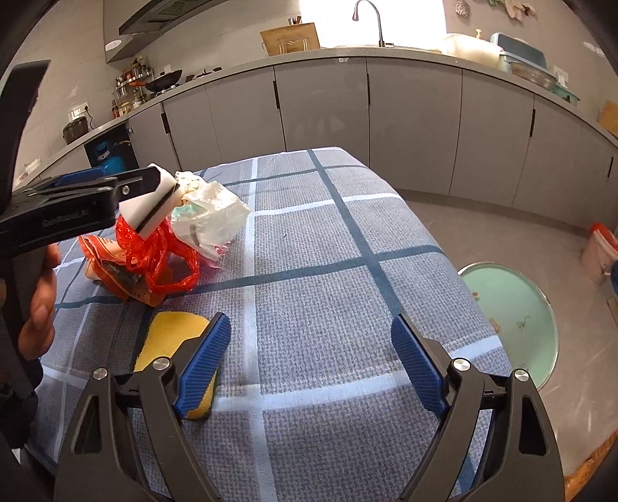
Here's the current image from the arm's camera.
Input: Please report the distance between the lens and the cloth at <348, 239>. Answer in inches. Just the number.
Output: 8.8
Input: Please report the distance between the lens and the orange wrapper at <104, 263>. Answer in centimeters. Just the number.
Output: 17.6
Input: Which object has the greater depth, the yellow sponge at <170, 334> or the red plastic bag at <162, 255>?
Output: red plastic bag
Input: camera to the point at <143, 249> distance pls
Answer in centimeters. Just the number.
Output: 16.6
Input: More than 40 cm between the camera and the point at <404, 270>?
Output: No.
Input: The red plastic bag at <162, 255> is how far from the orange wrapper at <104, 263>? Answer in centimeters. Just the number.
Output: 8.7
